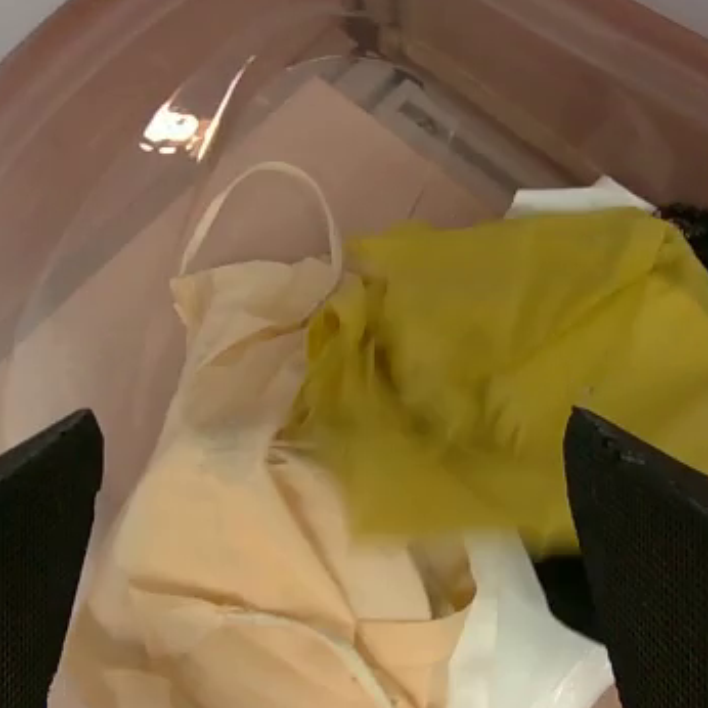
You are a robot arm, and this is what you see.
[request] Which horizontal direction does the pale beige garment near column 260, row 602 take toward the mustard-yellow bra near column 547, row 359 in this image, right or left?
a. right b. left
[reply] a
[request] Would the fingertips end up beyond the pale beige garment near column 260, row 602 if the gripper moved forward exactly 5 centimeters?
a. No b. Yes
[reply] b
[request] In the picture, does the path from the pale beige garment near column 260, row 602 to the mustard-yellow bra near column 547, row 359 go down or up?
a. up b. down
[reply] a
